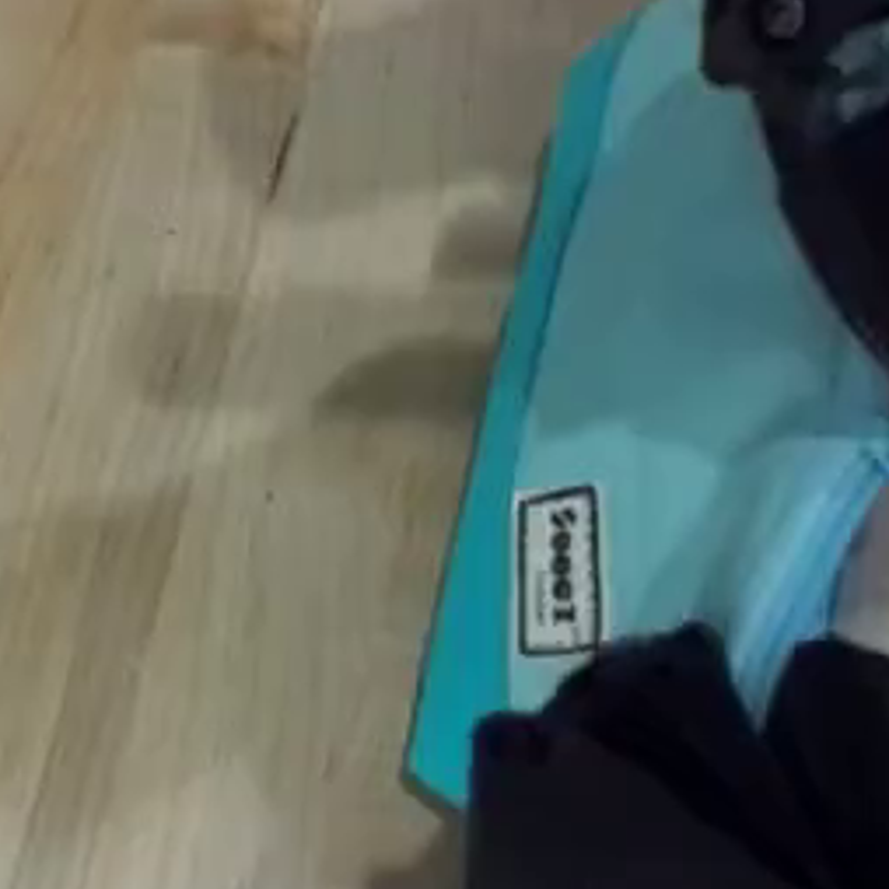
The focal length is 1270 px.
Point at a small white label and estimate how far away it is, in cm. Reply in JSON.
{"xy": [554, 519], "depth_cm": 21.7}
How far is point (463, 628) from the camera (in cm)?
25.2
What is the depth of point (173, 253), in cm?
32.3
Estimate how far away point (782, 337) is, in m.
0.20
